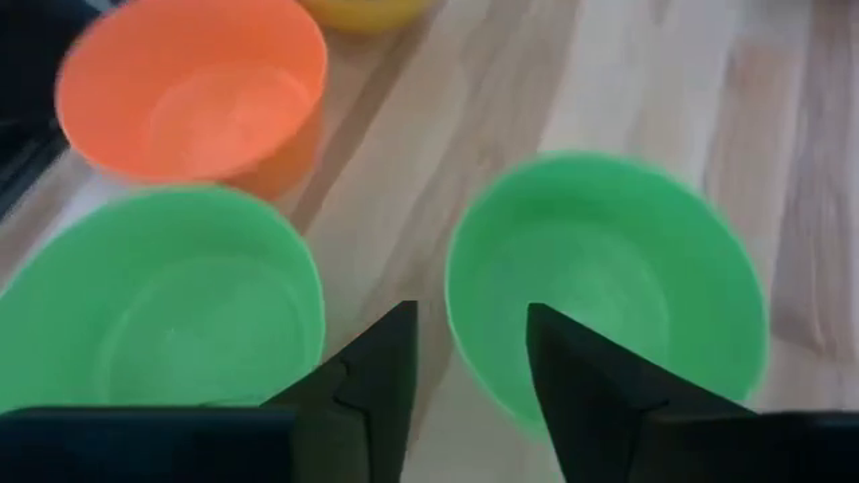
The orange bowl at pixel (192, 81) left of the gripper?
yes
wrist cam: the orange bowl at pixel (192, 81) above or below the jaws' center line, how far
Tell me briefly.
2.2 in up relative to the gripper axis.
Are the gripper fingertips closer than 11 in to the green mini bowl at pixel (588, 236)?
yes
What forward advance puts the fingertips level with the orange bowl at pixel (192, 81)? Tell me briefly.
About 6.4 in, forward only.
